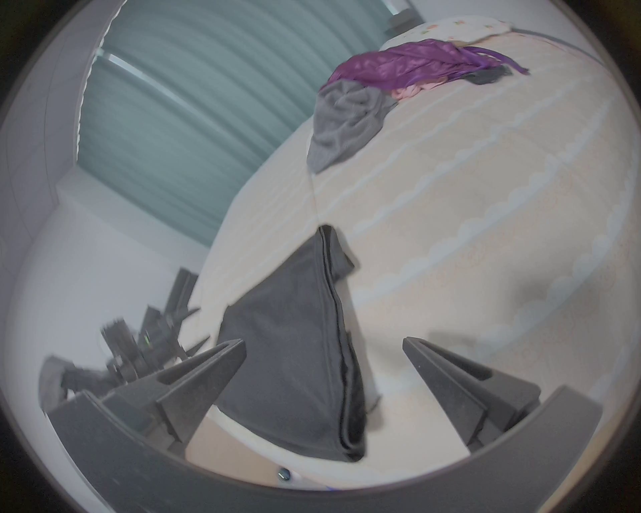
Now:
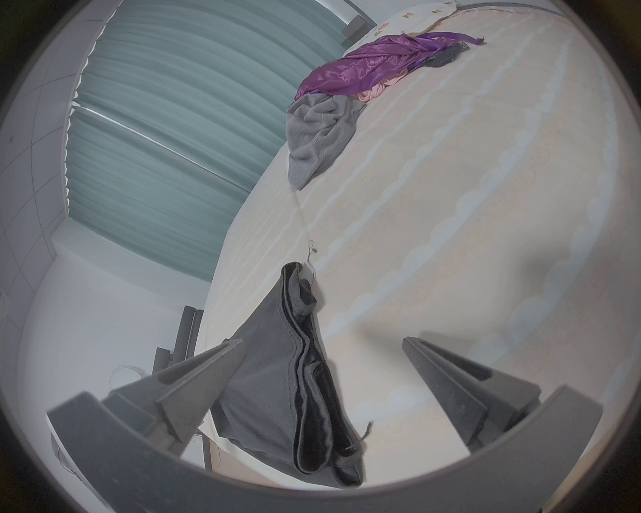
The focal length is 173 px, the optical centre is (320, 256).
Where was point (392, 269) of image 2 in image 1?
[391, 271]
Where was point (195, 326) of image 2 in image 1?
[188, 290]
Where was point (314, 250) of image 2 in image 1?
hidden
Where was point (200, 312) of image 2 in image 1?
[195, 276]
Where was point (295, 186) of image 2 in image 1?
[312, 169]
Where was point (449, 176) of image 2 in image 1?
[460, 198]
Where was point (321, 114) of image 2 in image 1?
[352, 104]
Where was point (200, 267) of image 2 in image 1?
[200, 232]
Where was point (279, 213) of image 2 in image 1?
[291, 193]
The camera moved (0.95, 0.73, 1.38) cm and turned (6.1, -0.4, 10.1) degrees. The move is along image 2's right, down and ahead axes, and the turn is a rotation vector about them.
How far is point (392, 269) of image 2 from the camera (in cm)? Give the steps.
Same point in image 1: (391, 271)
Lens distortion: small
Corrected for the turn = (391, 271) rotated by (-6.1, 0.4, -10.1) degrees = (396, 277)
Disparity in y = 277 - 269 = 8 px, too small to triangulate
Estimated depth ≈ 13.2 cm
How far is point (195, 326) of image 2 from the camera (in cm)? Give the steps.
Same point in image 1: (188, 290)
Lens distortion: too large to triangulate
Estimated depth ≈ 189.4 cm
